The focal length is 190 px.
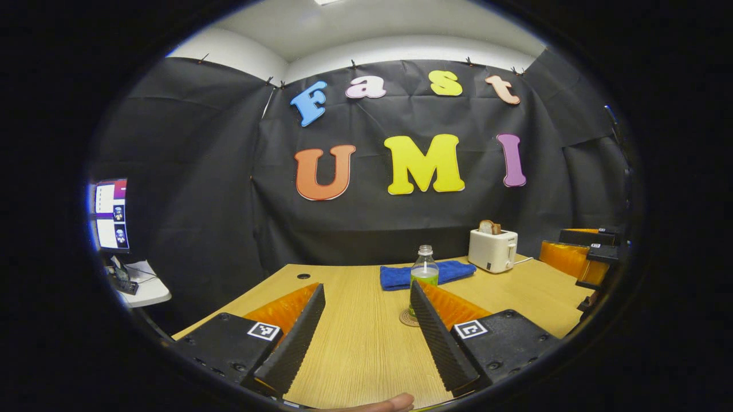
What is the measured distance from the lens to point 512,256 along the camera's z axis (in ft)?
1.51

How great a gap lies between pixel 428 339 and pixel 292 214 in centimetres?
76.3

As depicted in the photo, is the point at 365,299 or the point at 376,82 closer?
the point at 365,299

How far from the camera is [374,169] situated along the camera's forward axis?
2.414ft

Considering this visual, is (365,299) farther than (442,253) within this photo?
No

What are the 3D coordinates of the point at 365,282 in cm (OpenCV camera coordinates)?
(-0.2, 27.9, 55.4)

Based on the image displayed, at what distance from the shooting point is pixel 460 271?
510mm

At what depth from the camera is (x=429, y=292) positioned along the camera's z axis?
0.12m

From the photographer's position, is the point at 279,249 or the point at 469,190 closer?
the point at 469,190

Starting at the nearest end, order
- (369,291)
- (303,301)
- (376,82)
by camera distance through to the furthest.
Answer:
1. (303,301)
2. (369,291)
3. (376,82)

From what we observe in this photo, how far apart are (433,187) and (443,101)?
509 millimetres

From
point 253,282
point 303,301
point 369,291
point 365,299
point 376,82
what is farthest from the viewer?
point 376,82

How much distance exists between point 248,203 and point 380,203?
1.984 ft

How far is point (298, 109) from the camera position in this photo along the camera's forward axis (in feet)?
2.63

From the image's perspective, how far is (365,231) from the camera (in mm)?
725

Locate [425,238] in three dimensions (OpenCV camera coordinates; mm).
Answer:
(244, 140, 703)

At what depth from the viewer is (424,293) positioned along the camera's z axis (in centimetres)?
12.1

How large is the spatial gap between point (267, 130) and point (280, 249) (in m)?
0.70

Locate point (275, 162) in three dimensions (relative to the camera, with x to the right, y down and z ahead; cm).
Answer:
(-43.2, -24.8, 75.8)

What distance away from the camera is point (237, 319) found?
6.2 centimetres

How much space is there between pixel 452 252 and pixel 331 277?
0.51m

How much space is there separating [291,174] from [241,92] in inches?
26.01

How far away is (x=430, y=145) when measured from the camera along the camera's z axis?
0.70 m
